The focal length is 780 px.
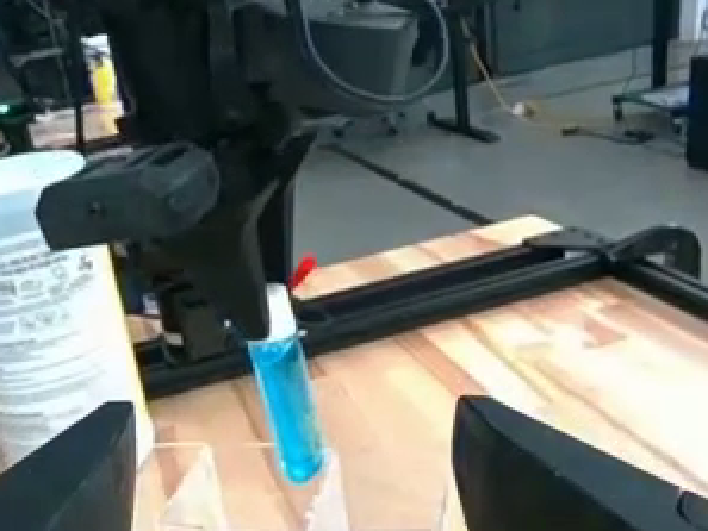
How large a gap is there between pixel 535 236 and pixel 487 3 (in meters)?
4.694

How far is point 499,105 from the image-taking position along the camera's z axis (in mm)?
5191

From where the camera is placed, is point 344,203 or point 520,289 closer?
point 520,289

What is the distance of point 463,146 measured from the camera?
4.612m

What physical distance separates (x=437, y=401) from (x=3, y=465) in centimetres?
31.8

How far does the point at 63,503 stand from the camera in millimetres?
70

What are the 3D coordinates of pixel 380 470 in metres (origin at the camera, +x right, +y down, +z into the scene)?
(0.015, 0.128, 0.488)

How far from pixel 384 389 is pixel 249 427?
0.105m

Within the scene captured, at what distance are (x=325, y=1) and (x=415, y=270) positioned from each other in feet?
1.564

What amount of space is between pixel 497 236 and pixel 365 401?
33.5 centimetres

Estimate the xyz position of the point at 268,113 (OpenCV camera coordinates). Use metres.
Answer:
(-0.032, -0.055, 0.284)

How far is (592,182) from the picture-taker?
369.6cm

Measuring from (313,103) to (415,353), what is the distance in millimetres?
376

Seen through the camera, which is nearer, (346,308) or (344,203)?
(346,308)

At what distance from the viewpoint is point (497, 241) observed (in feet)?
2.719

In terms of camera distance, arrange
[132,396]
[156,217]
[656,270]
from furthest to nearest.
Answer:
1. [656,270]
2. [132,396]
3. [156,217]

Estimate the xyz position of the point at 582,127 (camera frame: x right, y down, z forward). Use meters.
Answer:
(1.234, -0.754, 4.543)

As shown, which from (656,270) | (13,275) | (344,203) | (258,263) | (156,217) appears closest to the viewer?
(156,217)

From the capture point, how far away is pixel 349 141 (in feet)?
16.504

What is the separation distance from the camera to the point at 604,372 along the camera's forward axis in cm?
57.0

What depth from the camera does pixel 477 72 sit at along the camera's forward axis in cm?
526.1

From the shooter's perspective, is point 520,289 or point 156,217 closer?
point 156,217

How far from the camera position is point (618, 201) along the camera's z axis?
3.444 m
